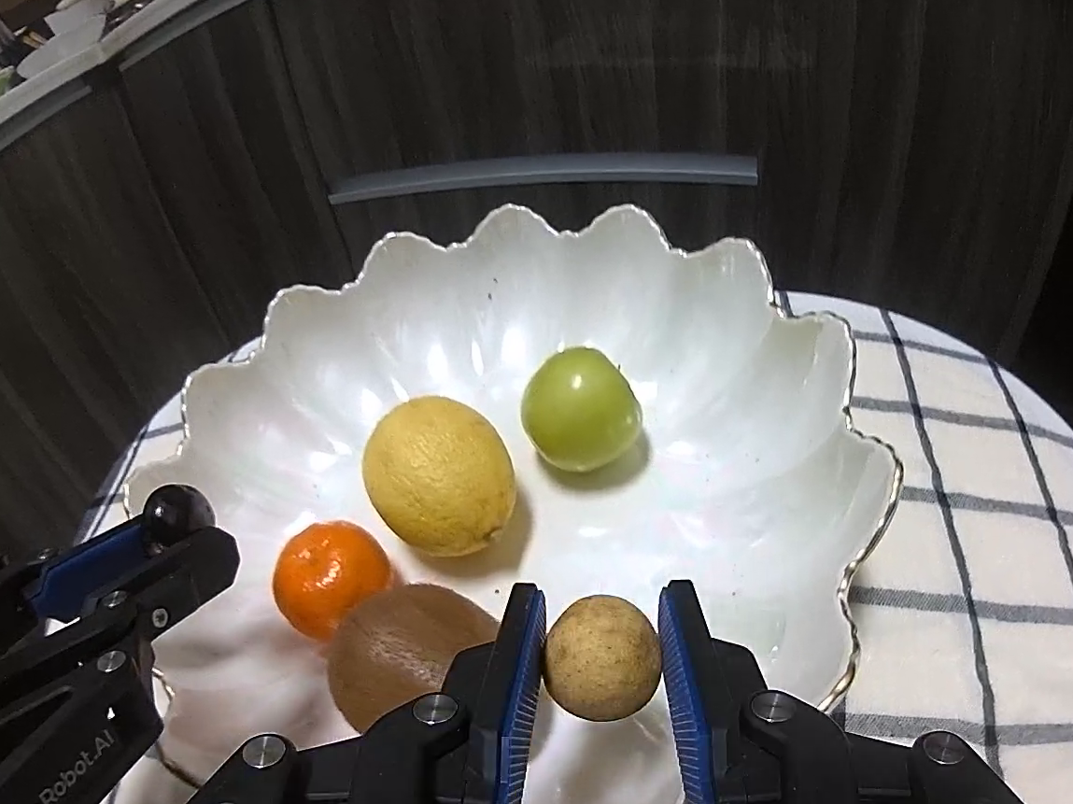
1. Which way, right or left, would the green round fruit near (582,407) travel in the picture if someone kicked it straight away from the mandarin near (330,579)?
Right
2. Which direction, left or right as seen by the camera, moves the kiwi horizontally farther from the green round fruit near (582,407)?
Left
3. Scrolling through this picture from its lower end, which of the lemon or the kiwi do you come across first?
The kiwi
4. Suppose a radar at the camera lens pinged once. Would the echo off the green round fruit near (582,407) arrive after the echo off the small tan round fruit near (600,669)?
Yes
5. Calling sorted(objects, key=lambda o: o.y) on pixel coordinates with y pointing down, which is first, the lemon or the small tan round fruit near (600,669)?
The lemon
